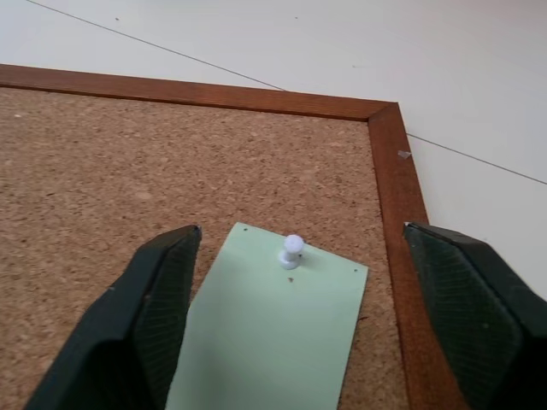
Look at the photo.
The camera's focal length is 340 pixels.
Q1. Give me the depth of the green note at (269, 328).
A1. 10.4 centimeters

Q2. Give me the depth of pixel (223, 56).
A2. 22.6 centimeters

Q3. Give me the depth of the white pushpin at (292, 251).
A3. 11.0 centimeters

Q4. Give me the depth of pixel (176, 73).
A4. 21.0 centimeters

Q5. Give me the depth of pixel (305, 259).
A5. 12.0 centimeters

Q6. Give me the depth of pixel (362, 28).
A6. 26.6 centimeters

